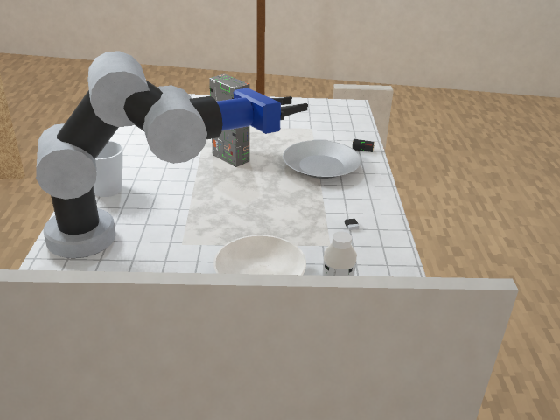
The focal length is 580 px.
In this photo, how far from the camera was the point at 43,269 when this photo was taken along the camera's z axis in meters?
0.979

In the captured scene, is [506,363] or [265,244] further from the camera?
[506,363]

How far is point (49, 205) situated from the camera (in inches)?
108.59

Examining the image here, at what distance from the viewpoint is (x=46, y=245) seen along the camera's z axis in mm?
1018

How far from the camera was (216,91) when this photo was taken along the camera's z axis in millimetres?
1239

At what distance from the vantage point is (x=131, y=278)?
0.639 m

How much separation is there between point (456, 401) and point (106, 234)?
631 mm

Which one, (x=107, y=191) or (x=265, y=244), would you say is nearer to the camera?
(x=265, y=244)

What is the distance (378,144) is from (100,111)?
0.736 m

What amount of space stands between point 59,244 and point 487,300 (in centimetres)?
69.8

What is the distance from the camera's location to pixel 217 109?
0.918 meters

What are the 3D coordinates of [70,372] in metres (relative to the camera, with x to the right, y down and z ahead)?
(-0.253, 0.196, 0.708)

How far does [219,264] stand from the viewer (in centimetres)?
96.0

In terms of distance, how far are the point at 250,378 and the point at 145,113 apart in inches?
16.87

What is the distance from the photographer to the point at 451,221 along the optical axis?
2729 mm

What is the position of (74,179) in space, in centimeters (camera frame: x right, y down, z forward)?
(-32.7, -4.8, 93.4)
